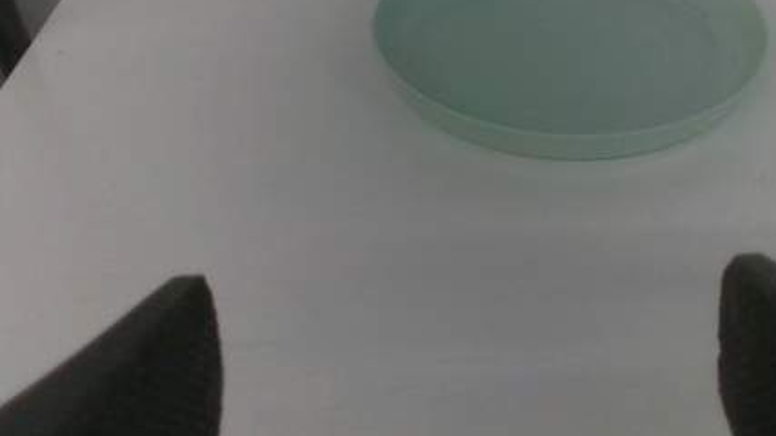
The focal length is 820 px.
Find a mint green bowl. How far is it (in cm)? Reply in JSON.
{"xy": [569, 39], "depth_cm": 41.5}
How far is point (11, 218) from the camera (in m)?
0.326
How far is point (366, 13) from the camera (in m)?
0.447
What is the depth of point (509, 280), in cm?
29.4
